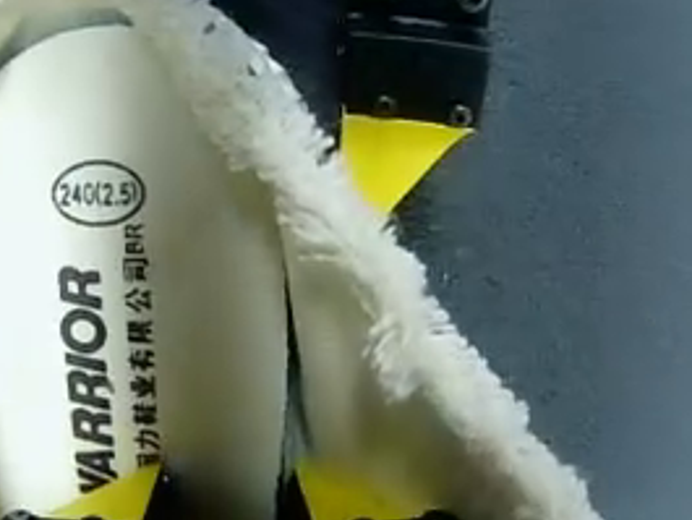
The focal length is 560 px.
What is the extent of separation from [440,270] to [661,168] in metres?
0.064

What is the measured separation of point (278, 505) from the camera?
102 mm

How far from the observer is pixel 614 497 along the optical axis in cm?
12.7

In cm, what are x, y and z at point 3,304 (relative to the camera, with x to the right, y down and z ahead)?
(-6.5, 0.8, 9.1)

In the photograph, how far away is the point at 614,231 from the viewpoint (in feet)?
0.395

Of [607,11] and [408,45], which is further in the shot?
[607,11]

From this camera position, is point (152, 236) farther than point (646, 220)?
No

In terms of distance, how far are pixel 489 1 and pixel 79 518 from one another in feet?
0.326

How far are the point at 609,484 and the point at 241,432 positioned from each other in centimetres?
9.9

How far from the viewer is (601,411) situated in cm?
12.4

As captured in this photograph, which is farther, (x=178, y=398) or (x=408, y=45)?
(x=178, y=398)

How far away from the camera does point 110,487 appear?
90 mm

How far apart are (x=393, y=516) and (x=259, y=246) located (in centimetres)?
5.2

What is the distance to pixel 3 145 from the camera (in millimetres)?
85

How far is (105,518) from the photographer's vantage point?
0.076m

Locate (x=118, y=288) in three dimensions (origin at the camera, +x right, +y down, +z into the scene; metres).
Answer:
(-0.040, 0.005, 0.091)

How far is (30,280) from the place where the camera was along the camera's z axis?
90 mm
